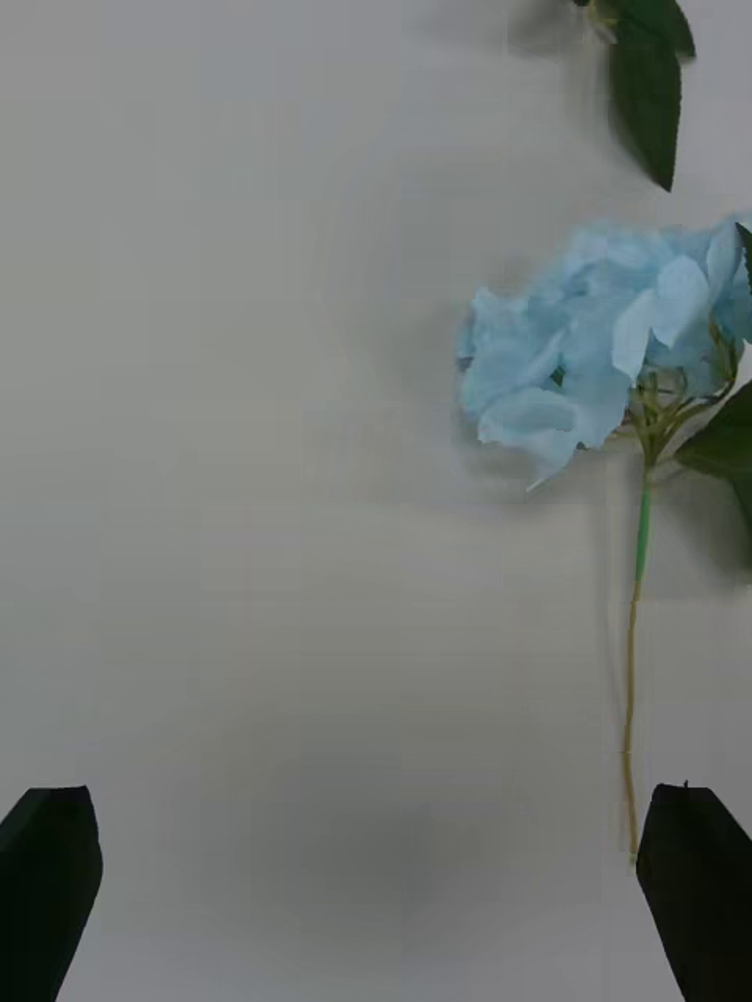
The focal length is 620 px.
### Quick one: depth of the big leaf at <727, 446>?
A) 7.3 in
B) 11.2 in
B)

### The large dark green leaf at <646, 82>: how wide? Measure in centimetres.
3.1 cm.

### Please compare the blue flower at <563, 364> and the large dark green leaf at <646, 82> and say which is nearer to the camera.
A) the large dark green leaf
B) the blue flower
B)

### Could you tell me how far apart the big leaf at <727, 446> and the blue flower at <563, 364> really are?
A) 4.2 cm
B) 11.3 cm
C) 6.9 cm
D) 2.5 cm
B)

